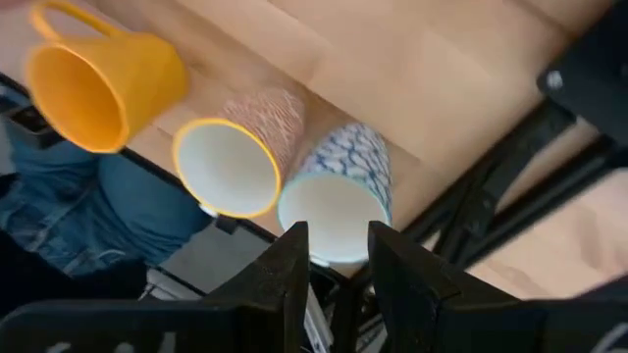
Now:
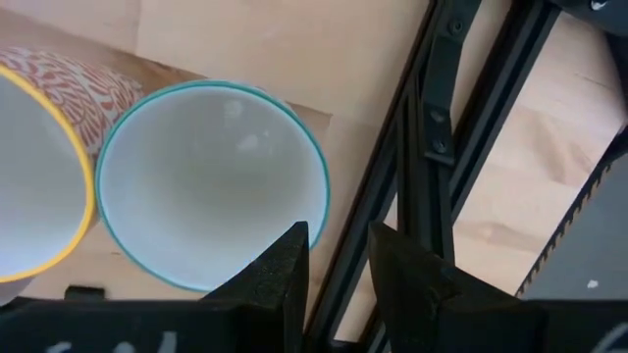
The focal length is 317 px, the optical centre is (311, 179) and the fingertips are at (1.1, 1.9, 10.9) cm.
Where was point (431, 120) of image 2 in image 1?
[480, 203]
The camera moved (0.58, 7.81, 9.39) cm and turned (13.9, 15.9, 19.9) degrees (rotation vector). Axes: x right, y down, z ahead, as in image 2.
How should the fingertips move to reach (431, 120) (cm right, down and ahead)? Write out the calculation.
In image 1: (480, 203)
Lens distortion: small
Corrected for the turn = (480, 203) rotated by (-13.9, -15.9, -19.9) degrees = (394, 234)
Disparity in y = 234 - 120 = 114 px
Pixels from centre = 234 - 179 = 55 px
Depth = (focal length * move down - pixels from centre * move ahead) / disparity = (317 * 7.81 - 55 * 9.39) / 114 = (2475.77 - 516.45) / 114 = 1959.32 / 114 = 17.2 cm
Right of the camera = (x - centre x) * depth / focal length = (431 - 311) * 17.2 / 317 = 6.5 cm
Down from the camera = (y - centre y) * depth / focal length = (120 - 179) * 17.2 / 317 = -3.2 cm
From the fingertips = (right, down, depth) - fingertips = (6.5, -3.2, 17.2) - (1.1, 1.9, 10.9) = (5.4, -5.1, 6.3) cm
If I closed now, would that point be between the fingertips? no
